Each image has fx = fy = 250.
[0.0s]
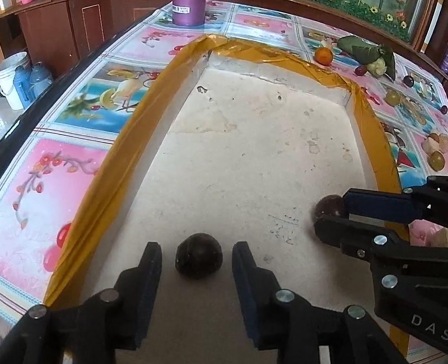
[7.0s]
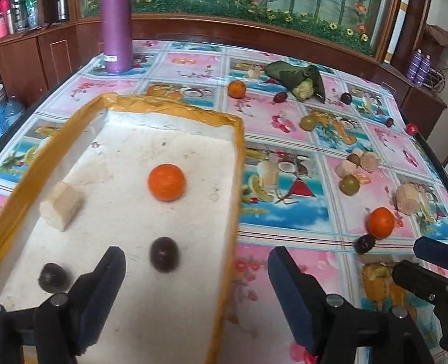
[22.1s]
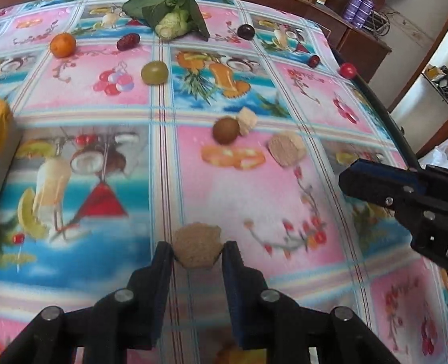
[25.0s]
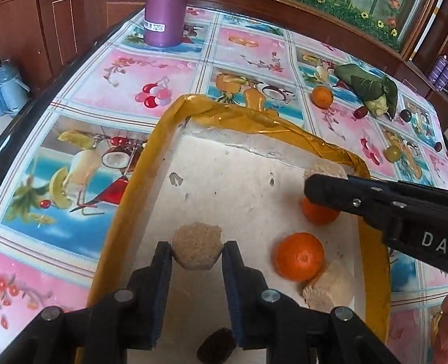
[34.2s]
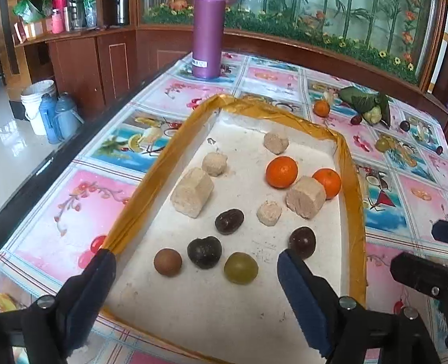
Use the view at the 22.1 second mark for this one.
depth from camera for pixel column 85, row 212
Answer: 13.4 centimeters.
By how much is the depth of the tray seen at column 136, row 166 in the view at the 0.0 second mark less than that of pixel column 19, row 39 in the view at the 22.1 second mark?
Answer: 7.3 centimeters.
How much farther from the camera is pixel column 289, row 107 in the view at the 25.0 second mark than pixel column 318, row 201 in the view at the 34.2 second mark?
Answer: 7.8 centimeters.
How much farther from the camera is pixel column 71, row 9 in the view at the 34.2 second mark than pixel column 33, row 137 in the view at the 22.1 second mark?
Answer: 95.8 centimeters.
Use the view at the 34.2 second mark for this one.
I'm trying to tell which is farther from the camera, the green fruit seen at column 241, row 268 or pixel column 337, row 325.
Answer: The green fruit seen at column 241, row 268.
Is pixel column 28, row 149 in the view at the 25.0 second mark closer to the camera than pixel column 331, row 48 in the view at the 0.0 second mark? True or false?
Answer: True.
